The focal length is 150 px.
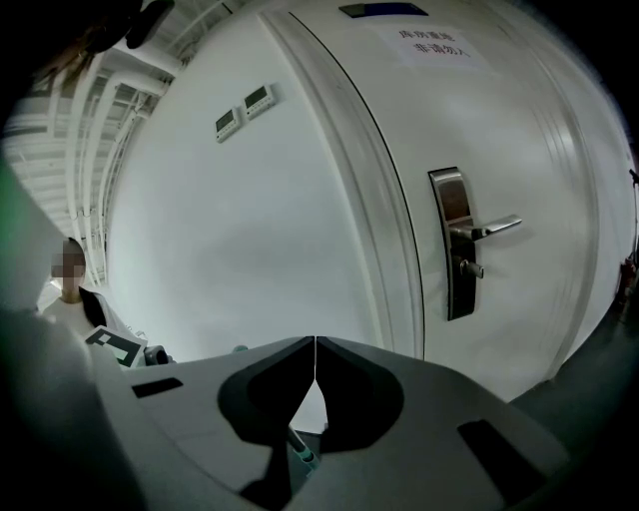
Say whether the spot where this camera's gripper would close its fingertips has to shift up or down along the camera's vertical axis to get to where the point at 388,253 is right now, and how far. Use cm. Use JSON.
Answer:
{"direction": "up", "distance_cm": 6.1}

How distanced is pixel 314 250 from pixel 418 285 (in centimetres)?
24.1

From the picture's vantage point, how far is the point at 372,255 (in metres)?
0.275

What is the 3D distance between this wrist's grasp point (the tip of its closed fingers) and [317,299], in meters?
0.247

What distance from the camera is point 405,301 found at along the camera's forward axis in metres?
0.295

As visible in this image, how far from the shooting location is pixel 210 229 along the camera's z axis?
1.259 ft

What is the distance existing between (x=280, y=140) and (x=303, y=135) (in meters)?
0.056

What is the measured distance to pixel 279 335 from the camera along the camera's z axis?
0.399 meters

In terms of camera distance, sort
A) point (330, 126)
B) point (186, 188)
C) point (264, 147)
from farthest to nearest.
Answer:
point (186, 188) > point (264, 147) > point (330, 126)

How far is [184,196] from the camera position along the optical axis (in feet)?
1.290

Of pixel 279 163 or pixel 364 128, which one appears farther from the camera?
pixel 279 163

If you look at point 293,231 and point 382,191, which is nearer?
point 382,191

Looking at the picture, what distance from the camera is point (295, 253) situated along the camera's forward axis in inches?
13.25

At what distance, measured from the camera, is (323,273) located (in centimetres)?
33.1

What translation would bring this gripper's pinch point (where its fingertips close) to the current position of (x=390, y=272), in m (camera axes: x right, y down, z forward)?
(0.150, -0.022, 0.175)

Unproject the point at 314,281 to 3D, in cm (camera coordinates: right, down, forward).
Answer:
(-1.1, 5.6, 34.1)

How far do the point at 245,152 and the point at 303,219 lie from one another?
0.240 metres

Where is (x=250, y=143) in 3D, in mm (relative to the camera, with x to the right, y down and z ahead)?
(-173, -287, 307)

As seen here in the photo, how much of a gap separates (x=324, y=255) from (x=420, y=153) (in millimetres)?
288

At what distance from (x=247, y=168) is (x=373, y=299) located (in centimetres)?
42.6

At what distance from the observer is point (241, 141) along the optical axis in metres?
0.312

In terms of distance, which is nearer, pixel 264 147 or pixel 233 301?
pixel 264 147

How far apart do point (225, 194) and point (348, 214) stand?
1.079 ft

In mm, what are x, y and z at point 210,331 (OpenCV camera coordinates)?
(-429, 295, 486)

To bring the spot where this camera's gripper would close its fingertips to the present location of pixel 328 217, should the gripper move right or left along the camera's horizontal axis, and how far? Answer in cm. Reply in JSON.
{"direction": "right", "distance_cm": 2.8}

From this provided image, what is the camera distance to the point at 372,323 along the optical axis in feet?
1.087

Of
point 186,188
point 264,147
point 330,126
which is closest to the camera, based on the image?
point 330,126
